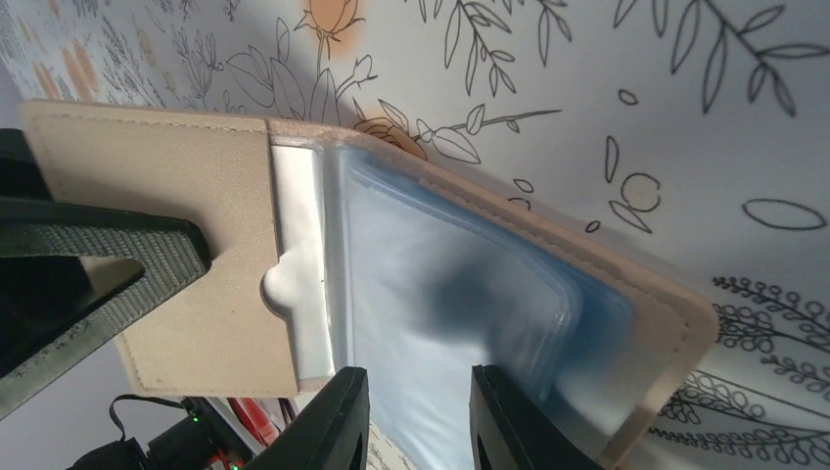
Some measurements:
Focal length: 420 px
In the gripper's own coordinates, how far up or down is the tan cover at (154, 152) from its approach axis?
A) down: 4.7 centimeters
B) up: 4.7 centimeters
B)
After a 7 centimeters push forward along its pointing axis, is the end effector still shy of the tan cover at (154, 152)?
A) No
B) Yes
A)
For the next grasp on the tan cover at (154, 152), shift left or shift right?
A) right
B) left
B)
